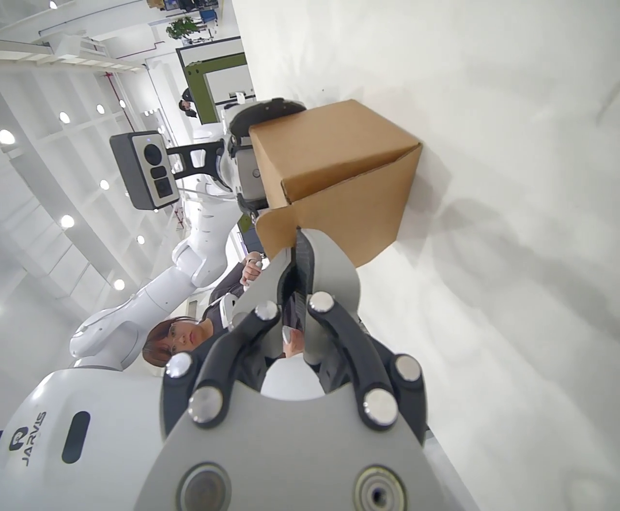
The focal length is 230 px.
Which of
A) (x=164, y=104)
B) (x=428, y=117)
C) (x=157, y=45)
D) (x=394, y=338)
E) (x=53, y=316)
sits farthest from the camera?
(x=164, y=104)

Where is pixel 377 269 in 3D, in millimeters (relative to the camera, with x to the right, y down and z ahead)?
(74, 28, 226)

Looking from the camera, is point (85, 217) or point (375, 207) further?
point (85, 217)

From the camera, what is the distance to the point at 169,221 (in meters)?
6.803

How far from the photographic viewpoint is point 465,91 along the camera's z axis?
3.35 inches

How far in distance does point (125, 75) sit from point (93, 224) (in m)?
4.040

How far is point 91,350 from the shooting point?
455 mm

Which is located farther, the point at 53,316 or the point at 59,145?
the point at 59,145

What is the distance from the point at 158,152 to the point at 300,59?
0.169 m

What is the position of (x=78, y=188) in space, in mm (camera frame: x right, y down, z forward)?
(-4330, -985, 4249)

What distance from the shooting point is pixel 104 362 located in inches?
17.76

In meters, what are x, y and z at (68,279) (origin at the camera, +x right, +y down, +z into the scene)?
(-4.058, 0.698, 3.767)

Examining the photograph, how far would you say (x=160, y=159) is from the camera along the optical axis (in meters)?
0.215

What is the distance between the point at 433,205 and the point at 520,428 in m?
0.129

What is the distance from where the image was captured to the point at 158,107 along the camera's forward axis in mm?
5897

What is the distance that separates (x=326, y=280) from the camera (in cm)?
9.3

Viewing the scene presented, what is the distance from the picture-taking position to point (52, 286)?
3502 mm

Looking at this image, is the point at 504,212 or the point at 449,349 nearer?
the point at 504,212

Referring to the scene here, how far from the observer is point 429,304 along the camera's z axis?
0.519 feet

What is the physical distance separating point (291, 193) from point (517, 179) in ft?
0.300

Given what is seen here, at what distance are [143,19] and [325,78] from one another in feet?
20.679

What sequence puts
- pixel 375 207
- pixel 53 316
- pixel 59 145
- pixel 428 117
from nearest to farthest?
pixel 428 117, pixel 375 207, pixel 53 316, pixel 59 145

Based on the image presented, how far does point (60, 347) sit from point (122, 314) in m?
4.808
